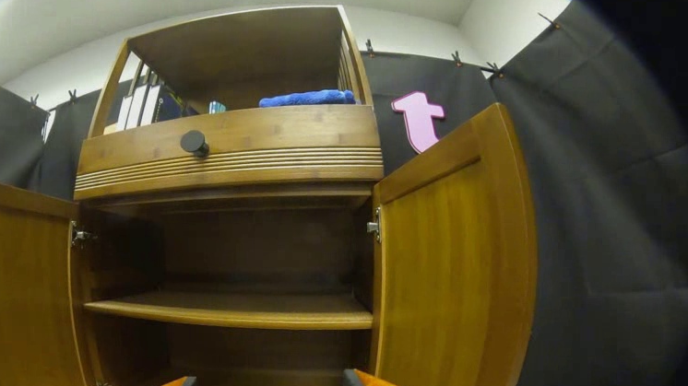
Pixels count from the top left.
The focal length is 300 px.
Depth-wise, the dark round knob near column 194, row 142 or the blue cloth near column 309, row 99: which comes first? dark round knob
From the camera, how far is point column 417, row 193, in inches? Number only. 12.5
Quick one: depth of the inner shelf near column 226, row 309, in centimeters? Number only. 45.7
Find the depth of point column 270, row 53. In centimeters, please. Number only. 77.3
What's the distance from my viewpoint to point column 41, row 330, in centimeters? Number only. 24.5
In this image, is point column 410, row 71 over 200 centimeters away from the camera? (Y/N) N.
